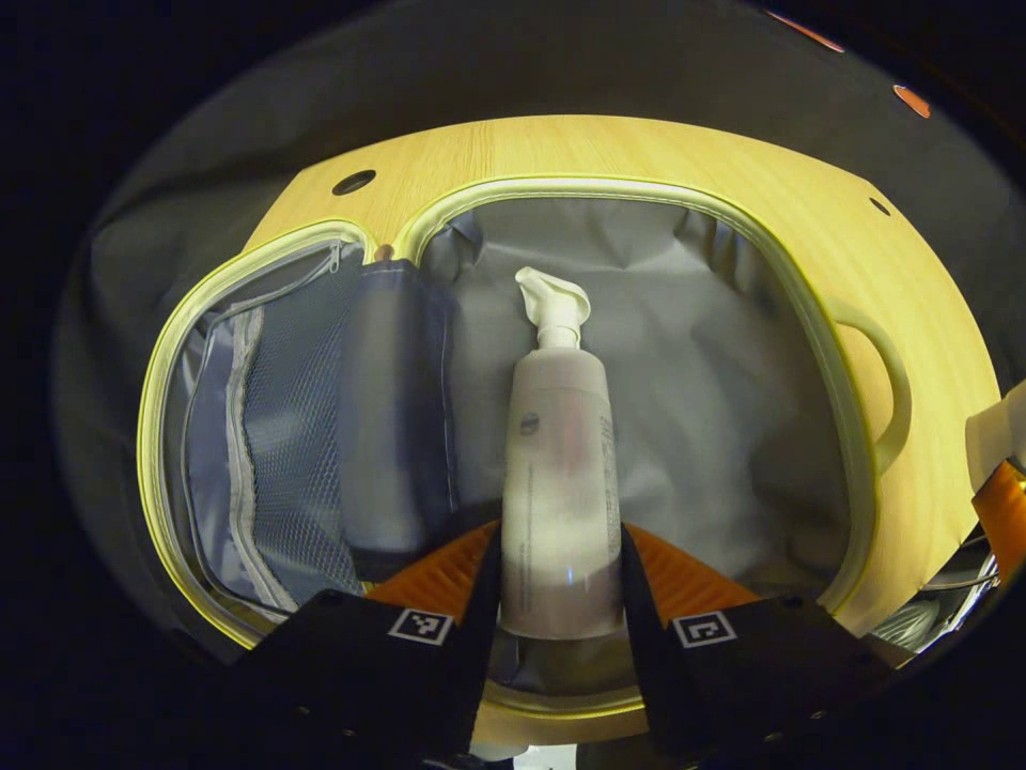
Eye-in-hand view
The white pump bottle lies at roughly 5in from the camera.
